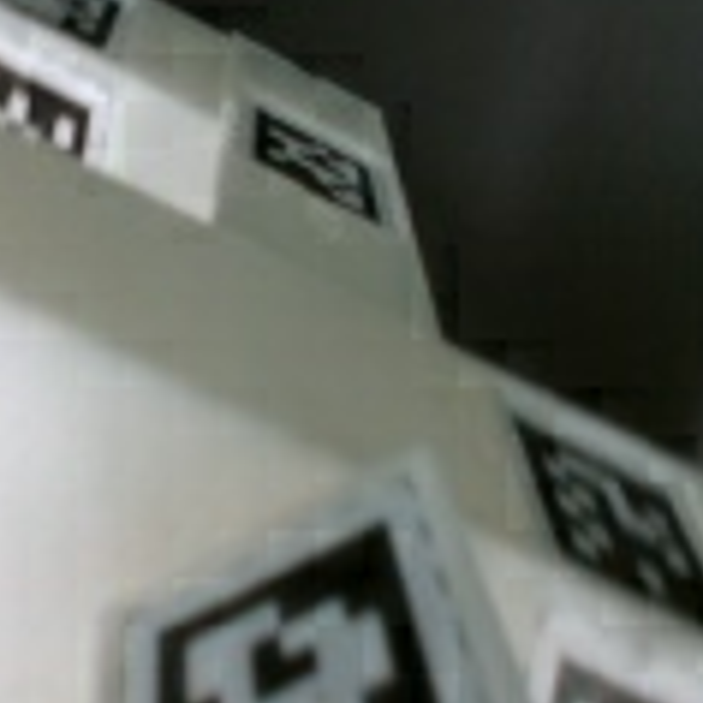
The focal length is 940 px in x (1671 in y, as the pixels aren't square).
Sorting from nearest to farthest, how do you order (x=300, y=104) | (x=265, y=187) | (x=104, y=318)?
(x=104, y=318) → (x=265, y=187) → (x=300, y=104)

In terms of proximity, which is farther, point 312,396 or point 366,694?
point 312,396

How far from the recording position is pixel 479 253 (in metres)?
0.19

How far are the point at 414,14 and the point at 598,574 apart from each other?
0.320ft

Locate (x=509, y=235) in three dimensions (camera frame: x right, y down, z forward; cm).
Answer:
(3.1, -1.3, 18.8)

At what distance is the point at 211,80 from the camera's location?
0.514 ft

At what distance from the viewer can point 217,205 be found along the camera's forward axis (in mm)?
117

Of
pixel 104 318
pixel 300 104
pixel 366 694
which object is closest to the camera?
pixel 366 694

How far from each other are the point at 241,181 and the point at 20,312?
0.159 ft

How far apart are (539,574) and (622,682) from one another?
0.034 feet

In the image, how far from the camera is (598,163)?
0.611ft

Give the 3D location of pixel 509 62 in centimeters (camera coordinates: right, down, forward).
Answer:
(3.0, -3.1, 18.1)

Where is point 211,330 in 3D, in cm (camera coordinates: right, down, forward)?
(-1.4, -0.1, 9.4)

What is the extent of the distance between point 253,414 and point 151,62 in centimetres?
7.7

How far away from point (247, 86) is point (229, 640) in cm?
9.4

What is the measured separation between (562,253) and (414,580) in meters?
0.13

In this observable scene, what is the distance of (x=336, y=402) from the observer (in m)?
0.09

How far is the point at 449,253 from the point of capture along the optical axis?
0.19 metres

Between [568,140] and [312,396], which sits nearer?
[312,396]

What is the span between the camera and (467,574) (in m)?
0.07

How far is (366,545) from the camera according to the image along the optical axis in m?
0.07

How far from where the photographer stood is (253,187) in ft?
0.42

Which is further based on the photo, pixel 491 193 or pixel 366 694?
pixel 491 193
